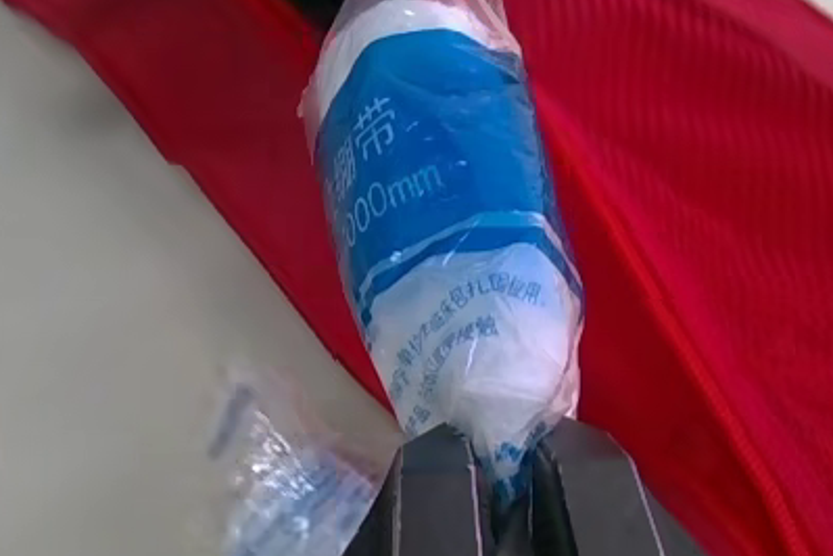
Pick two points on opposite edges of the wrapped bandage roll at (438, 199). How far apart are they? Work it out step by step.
Physical size ≈ 3.2 cm
Edges: (331, 228), (549, 171)
Size in pixels = sqrt((549 - 331)^2 + (228 - 171)^2) = 225 px
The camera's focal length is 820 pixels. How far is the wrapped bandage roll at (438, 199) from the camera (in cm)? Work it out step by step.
Distance from the camera = focal length * physical size / size in pixels = 820 * 3.2 / 225 = 11.7 cm
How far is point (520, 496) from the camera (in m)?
0.09
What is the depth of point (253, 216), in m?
0.18
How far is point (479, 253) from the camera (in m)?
0.10
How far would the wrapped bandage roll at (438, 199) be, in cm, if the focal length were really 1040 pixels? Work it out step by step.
Distance from the camera = focal length * physical size / size in pixels = 1040 * 3.2 / 225 = 14.8 cm
